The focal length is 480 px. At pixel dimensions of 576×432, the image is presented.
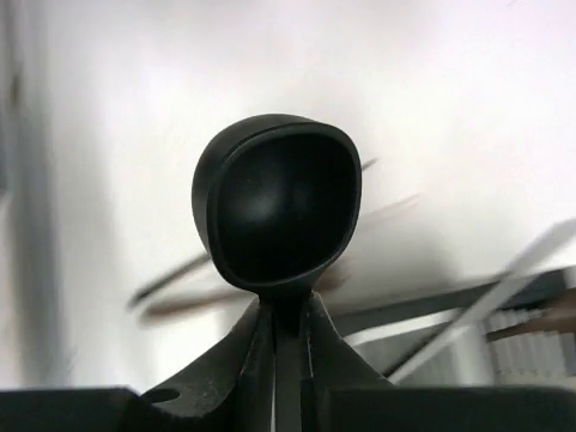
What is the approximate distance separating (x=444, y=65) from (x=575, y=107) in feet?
0.600

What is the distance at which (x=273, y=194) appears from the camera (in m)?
0.137

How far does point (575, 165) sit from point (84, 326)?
0.527 m

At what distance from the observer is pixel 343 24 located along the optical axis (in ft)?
1.550

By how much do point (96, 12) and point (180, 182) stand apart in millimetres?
156

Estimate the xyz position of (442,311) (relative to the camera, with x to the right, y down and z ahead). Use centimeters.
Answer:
(9.4, 5.8, 28.1)

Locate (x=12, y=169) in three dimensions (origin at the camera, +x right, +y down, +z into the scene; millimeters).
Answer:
(-200, -34, 352)

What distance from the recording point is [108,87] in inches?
15.25

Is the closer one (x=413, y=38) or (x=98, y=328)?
(x=98, y=328)

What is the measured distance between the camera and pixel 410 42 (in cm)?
49.4

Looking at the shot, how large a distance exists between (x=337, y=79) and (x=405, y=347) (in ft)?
0.899

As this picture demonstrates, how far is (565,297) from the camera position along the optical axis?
29.1 cm

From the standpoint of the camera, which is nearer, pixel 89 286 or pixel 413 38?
pixel 89 286

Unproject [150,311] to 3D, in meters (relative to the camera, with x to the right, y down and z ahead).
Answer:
(-0.103, 0.072, 0.356)

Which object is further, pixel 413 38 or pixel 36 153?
pixel 413 38

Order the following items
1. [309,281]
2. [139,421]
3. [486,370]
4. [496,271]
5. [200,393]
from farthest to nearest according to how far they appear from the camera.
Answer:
1. [496,271]
2. [486,370]
3. [309,281]
4. [200,393]
5. [139,421]

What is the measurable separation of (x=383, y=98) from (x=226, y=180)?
14.80 inches

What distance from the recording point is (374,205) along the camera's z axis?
43.6 centimetres

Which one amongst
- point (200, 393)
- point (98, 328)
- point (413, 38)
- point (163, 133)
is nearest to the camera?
point (200, 393)

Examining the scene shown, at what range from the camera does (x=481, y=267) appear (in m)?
0.456

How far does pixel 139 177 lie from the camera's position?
0.378m

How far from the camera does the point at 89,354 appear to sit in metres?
0.336

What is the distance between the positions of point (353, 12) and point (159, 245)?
30.1 cm
